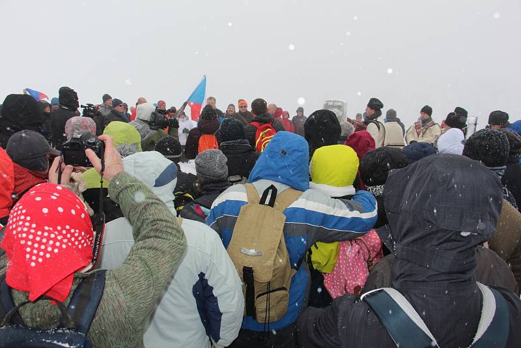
<question>How far is the pink backpack seen at 353,264 to the tan backpack seen at 264,253 in m? Return JSON.</question>
<answer>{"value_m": 0.43}</answer>
<question>distance camera the black knit hat seen at 381,164
Use m. Return JSON.</question>
<answer>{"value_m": 1.64}</answer>
<question>Roughly how much farther back than the tan backpack seen at 264,253 is the pink backpack seen at 353,264 in m? Return JSON.</question>
<answer>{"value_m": 0.23}</answer>
